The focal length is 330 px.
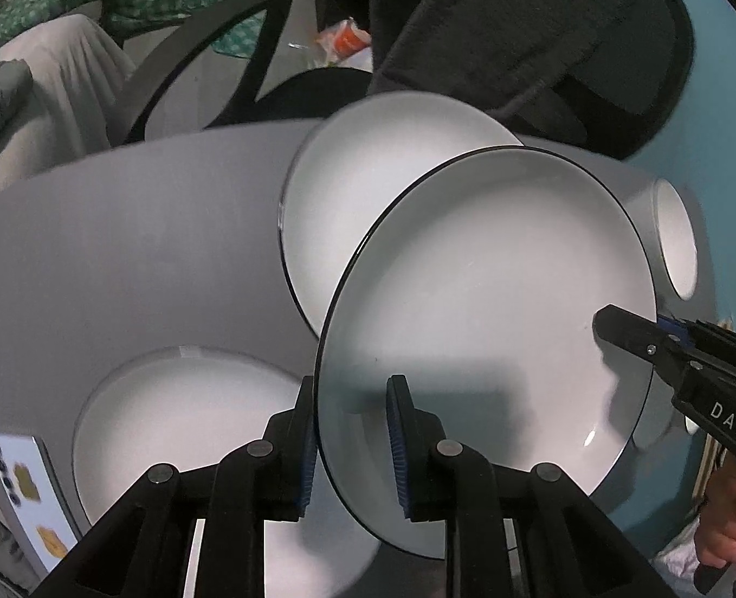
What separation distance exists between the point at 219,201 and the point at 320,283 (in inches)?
2.96

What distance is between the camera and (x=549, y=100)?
33.9cm

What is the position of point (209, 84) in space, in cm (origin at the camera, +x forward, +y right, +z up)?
(79.6, -48.7, 67.3)

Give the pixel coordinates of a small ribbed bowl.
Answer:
(677, 243)

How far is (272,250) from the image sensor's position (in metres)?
0.169

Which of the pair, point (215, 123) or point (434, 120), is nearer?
point (434, 120)

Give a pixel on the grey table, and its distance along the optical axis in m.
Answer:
[127,259], 0.148 m

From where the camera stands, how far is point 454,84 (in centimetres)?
36.2

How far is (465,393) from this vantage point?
0.429 ft

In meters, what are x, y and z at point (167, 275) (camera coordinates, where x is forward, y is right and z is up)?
(0.154, -0.106, 0.013)

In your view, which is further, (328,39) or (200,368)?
(328,39)

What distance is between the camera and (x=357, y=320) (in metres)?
0.112

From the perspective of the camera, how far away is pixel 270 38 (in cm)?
32.5

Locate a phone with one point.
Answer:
(26, 487)

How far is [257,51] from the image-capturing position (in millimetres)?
336

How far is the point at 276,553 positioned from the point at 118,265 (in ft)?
0.618

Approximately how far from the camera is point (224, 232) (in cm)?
16.3

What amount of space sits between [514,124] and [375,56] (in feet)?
0.725

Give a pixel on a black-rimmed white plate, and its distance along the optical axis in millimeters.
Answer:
[484, 313], 129 millimeters

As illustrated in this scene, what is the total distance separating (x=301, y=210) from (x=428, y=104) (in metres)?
0.092

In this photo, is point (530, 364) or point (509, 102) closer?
point (530, 364)
